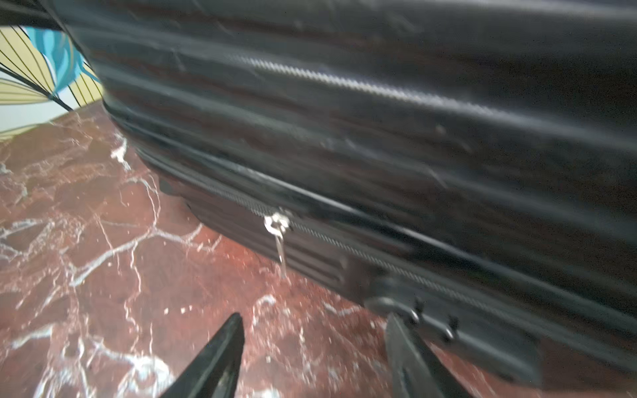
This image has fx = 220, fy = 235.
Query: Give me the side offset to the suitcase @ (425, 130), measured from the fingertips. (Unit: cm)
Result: right: 3.2
